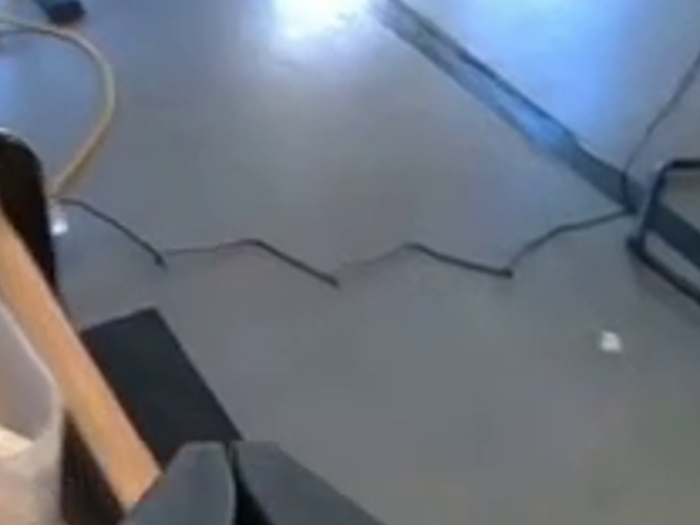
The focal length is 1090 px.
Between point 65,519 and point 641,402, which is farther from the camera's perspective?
point 641,402

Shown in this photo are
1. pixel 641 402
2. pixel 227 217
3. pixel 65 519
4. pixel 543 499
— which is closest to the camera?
pixel 65 519

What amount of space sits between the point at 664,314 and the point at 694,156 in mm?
469

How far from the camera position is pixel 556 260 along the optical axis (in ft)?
6.346

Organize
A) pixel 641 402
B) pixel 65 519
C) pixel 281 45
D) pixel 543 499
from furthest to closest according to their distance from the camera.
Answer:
pixel 281 45, pixel 641 402, pixel 543 499, pixel 65 519

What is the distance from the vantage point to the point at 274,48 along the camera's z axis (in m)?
2.397

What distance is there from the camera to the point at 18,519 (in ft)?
1.246

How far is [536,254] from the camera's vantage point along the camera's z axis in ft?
6.356

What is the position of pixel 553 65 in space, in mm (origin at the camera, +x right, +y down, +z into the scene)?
(410, -412, 2423)

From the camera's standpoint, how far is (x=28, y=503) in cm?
37.8

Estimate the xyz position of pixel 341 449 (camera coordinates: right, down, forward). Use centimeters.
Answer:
(-1.8, 26.5, 156.3)

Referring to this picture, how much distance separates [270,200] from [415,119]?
1.305 ft

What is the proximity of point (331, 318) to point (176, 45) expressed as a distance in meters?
0.905

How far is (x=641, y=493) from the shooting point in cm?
156.6

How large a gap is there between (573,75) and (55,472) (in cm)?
213.3

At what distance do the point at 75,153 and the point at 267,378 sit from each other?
2.227 feet

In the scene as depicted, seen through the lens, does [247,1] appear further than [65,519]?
Yes

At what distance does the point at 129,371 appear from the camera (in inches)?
37.17

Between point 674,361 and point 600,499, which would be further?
point 674,361

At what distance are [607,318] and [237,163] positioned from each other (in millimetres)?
712

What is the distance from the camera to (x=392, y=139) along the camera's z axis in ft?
7.116

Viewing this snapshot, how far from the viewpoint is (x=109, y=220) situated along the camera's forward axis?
1900mm

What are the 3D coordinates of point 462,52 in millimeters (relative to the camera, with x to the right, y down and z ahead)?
(227, -449, 2438)
